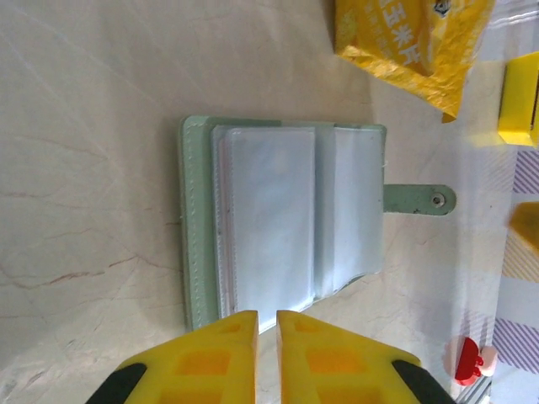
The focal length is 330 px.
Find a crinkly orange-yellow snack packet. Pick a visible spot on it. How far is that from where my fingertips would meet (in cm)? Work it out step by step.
Where the fingertips would meet: pixel (267, 328), depth ≈ 9.3 cm
Crinkly orange-yellow snack packet: pixel (416, 44), depth ≈ 14.5 cm
Ahead = object depth − fingertip depth = 14.5 − 9.3 = 5.2 cm
Right of the fingertips ≈ 6.7 cm
Down from the fingertips ≈ -10.6 cm
Distance = √(ahead² + right² + down²) = √(5.2² + 6.7² + (-10.6)²) = 13.6 cm
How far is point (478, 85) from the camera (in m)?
0.41
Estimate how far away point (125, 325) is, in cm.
11.9
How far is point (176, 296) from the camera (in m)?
0.13
